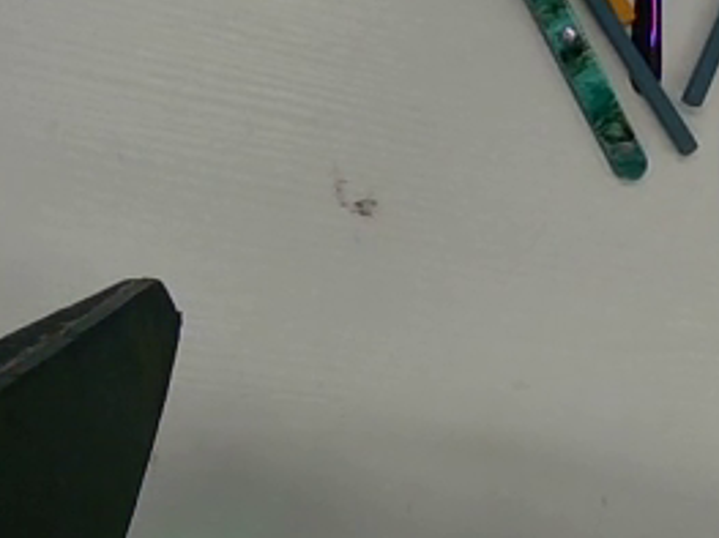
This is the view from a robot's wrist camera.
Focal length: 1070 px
<question>The surface at x=64, y=214 and the surface at x=36, y=430: which is further from the camera? Reply in plain English.</question>
<answer>Between the surface at x=64, y=214 and the surface at x=36, y=430, the more distant from the lens is the surface at x=64, y=214.</answer>
<question>Find the depth of the surface at x=643, y=47. (Unit: centimeters) Reply in plain English.</question>
<answer>Relative to the camera, the surface at x=643, y=47 sits at a depth of 36.4 cm.</answer>
<question>Give me the direct distance from the surface at x=668, y=400 to the surface at x=296, y=320. (Unit: centimeters) Reply in plain English.</question>
<answer>A string stretched from the surface at x=668, y=400 to the surface at x=296, y=320 would measure 13.9 cm.</answer>
<question>What's the depth of the surface at x=296, y=320 in this frame? (Unit: centimeters) Reply in plain English.</question>
<answer>From the viewpoint of this photo, the surface at x=296, y=320 is 38.7 cm away.</answer>
<question>Distance of the surface at x=83, y=285 relative to the surface at x=36, y=430? (Unit: centimeters) Reply in plain English.</question>
<answer>The distance separating the surface at x=36, y=430 and the surface at x=83, y=285 is roughly 27.7 cm.</answer>
